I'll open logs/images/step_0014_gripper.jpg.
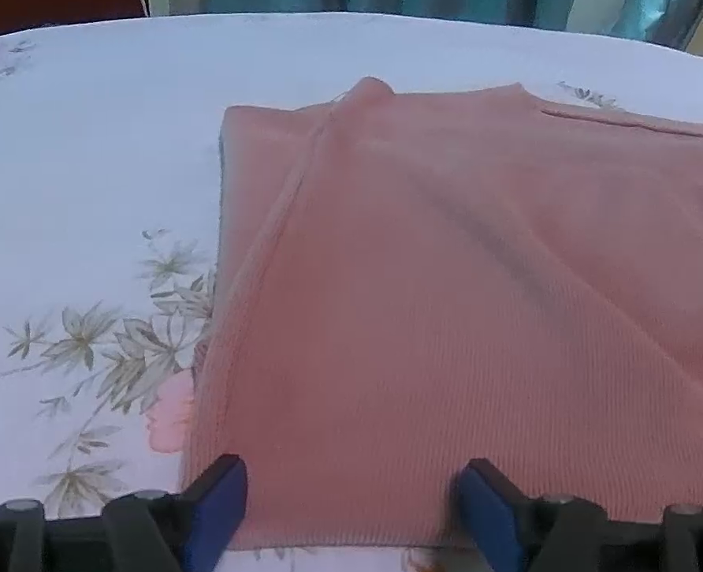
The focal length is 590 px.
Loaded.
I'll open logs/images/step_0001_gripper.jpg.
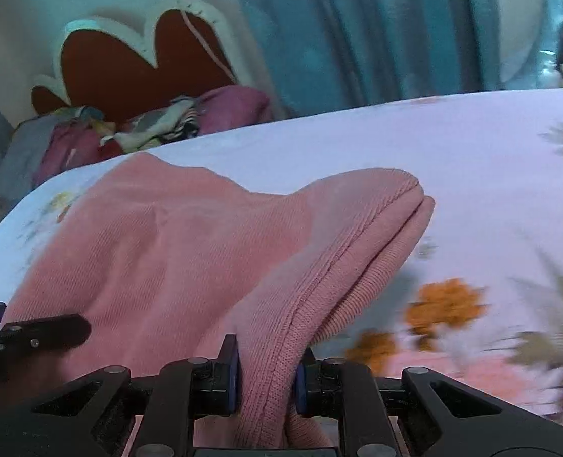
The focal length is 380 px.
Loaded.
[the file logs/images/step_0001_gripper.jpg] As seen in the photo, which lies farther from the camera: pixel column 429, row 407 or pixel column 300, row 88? pixel column 300, row 88
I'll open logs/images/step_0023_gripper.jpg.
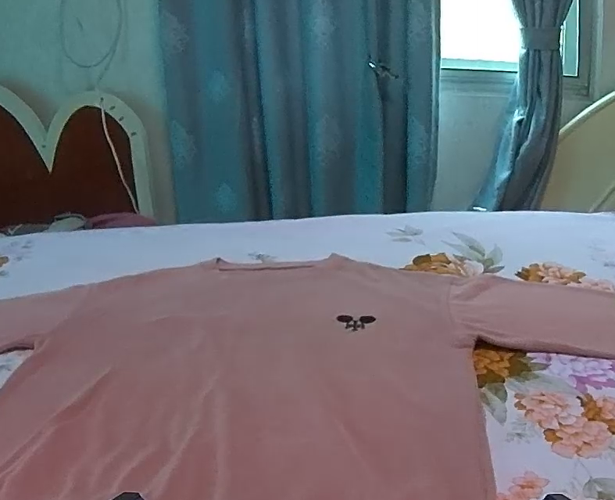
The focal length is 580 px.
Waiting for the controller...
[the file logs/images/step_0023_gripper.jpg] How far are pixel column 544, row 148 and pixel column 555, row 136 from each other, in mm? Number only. 52
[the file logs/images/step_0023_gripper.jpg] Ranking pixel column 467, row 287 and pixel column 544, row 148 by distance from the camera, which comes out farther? pixel column 544, row 148
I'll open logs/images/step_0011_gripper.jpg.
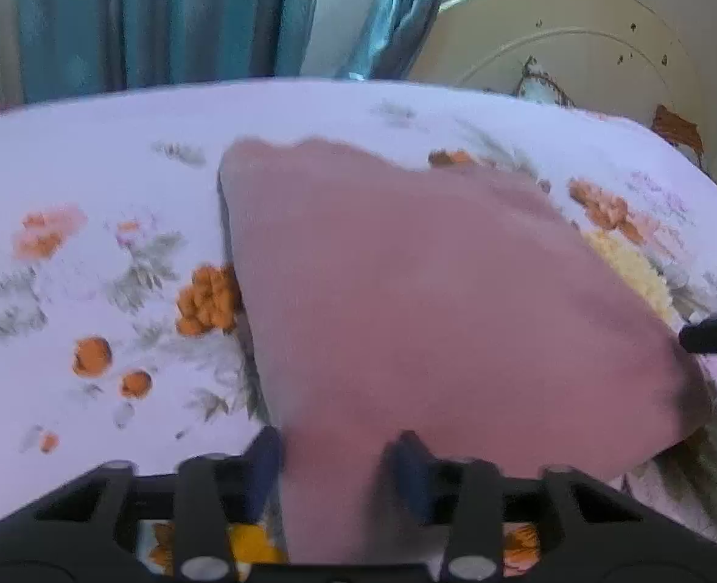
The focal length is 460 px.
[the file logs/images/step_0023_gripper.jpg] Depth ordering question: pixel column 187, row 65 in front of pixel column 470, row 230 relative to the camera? No
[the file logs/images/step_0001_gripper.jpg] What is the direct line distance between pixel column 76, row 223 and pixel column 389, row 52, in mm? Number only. 1177
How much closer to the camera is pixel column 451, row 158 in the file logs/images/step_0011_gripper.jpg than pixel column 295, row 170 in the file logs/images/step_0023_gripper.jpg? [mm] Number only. 1375
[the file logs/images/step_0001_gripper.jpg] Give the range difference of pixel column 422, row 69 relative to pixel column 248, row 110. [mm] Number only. -242
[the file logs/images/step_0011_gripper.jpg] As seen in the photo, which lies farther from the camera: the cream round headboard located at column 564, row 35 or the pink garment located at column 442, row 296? cream round headboard
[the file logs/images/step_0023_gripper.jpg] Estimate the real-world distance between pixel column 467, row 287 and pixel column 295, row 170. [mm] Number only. 1143
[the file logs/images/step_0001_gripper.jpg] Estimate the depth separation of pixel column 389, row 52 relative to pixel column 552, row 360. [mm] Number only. 930
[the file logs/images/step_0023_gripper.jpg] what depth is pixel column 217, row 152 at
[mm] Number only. 1781
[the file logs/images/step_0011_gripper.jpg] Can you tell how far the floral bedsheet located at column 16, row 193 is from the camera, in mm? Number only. 271
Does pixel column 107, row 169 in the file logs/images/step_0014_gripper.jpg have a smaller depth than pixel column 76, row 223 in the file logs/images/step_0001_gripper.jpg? No
